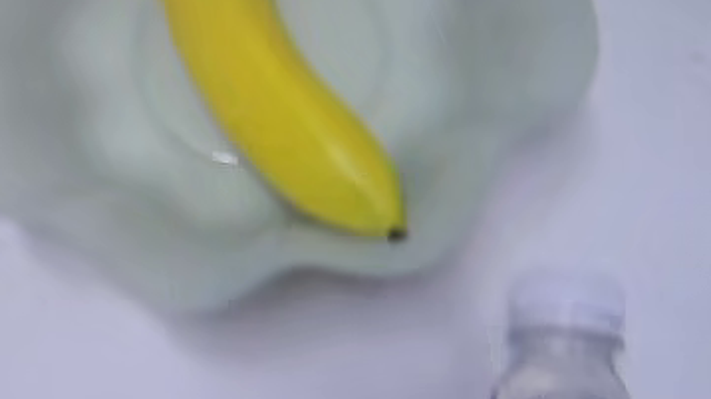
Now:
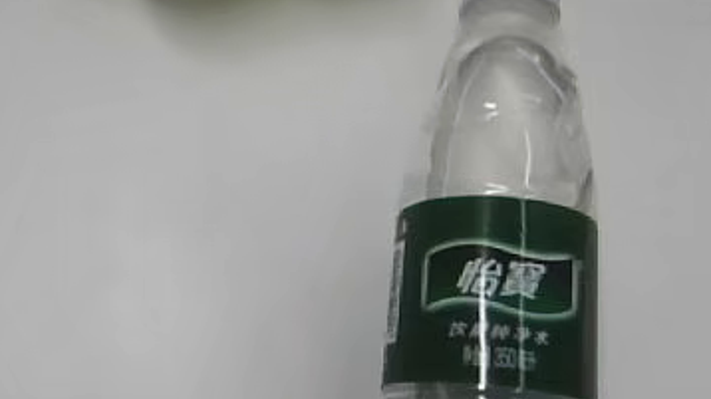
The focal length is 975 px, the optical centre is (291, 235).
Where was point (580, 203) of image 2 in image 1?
out of view
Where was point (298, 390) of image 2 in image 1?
out of view
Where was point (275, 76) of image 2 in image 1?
[292, 391]
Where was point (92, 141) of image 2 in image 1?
out of view
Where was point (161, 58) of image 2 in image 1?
[162, 366]
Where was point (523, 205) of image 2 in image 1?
out of view
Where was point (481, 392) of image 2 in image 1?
out of view
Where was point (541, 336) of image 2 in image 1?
out of view
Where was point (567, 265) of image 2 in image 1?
out of view
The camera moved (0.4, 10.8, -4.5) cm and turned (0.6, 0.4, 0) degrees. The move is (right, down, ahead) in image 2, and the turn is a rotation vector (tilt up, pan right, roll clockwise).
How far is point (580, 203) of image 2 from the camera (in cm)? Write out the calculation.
In image 1: out of view, so can't triangulate
Estimated depth ~ 27.6 cm
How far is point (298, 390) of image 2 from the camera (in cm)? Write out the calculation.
In image 1: out of view, so can't triangulate
Estimated depth ~ 30.6 cm
